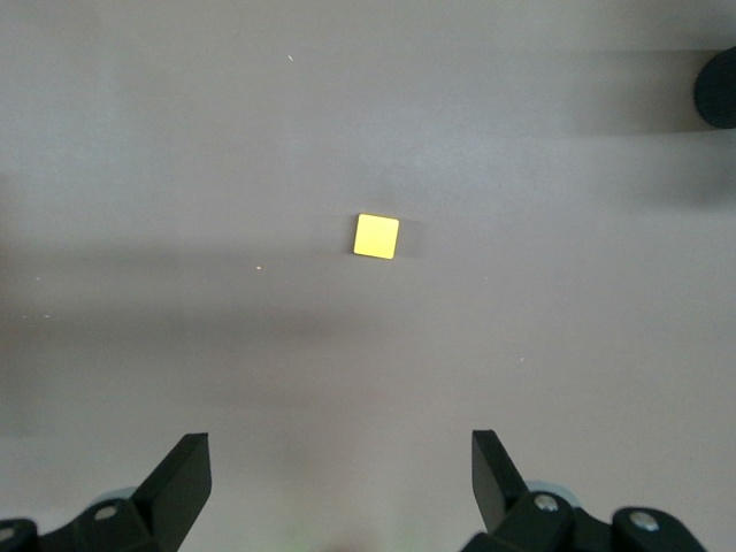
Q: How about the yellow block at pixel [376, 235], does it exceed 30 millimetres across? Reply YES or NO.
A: YES
